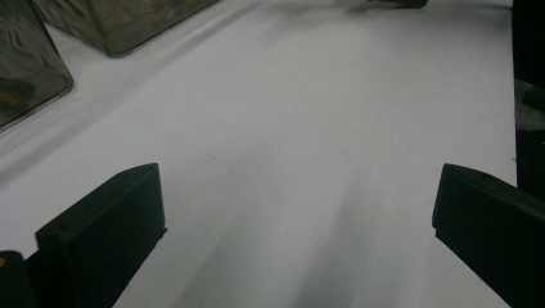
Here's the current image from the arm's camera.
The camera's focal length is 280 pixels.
> Distance of point (238, 171) from the lens? I need it in m.
0.151 m, roughly.
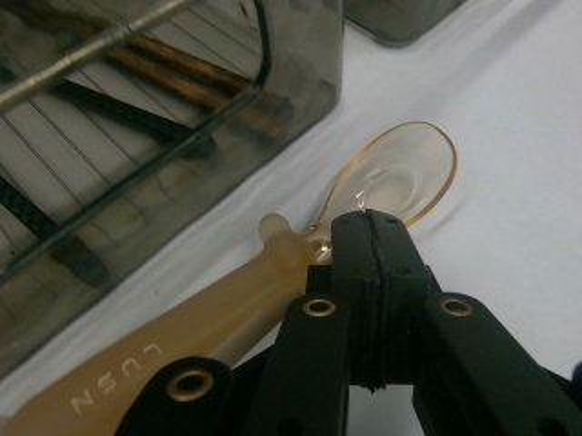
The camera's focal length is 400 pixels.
> Distance of point (150, 66) from the lens? I need it in m.
0.150 m, roughly.
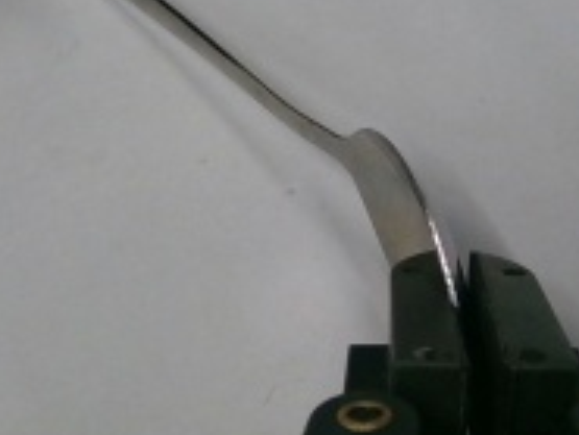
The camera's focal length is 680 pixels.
> Distance of point (139, 204) from the lens? I need it in m.
0.148 m, roughly.
